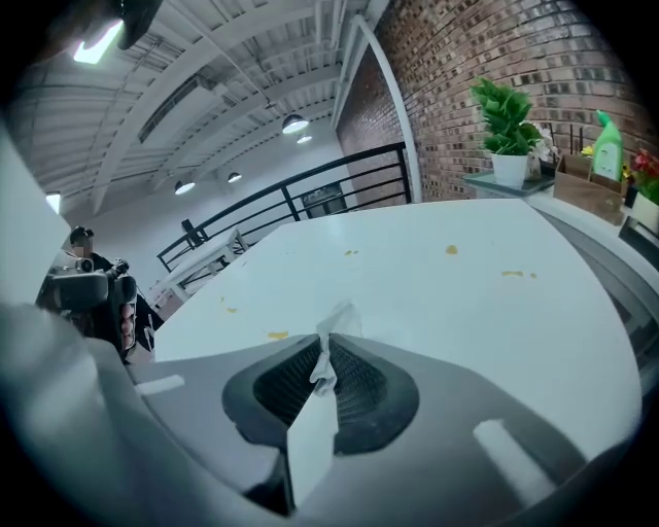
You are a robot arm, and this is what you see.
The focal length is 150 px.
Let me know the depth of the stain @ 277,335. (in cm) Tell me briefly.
Close to 17.4 centimeters.

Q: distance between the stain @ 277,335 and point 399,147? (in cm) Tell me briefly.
Looks like 197.4 centimeters.

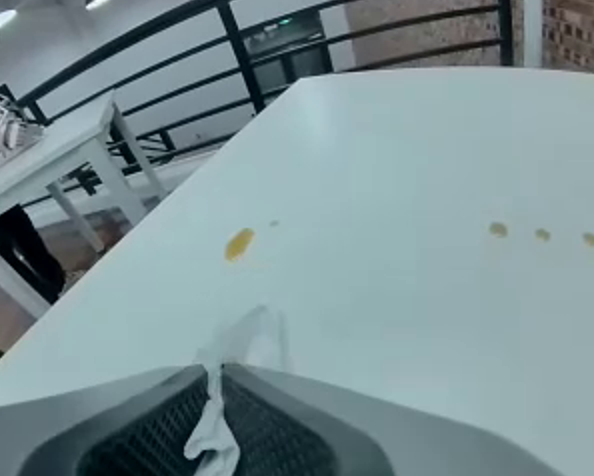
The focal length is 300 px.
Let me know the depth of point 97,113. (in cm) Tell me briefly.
Close to 72.5 centimeters.

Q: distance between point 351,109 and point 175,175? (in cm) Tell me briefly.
Looks like 163.8 centimeters.

